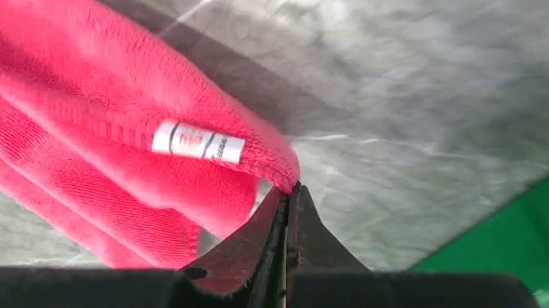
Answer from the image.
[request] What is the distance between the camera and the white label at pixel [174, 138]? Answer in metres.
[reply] 0.161 metres
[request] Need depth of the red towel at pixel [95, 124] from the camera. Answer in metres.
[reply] 0.173 metres
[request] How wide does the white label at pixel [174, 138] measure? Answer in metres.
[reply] 0.011 metres
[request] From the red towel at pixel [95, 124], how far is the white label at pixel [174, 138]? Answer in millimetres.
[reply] 39 millimetres
